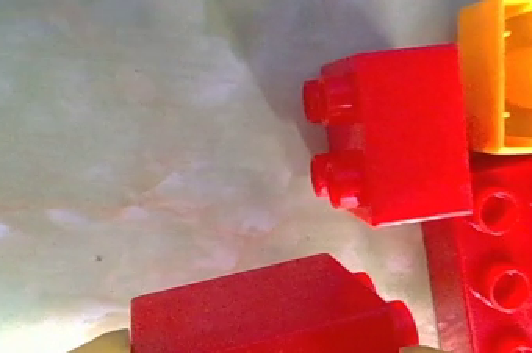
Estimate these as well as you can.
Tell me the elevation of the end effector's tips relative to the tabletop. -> 4.4 cm
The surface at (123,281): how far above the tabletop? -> 0.0 cm
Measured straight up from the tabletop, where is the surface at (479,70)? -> 1.7 cm
